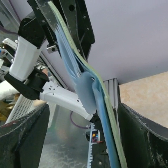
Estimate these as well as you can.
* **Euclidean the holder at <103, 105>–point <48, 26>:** 16 cm.
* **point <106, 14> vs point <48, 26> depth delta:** 40 cm.
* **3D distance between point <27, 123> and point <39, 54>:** 33 cm.
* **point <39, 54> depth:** 40 cm.
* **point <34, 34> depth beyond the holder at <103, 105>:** 22 cm.
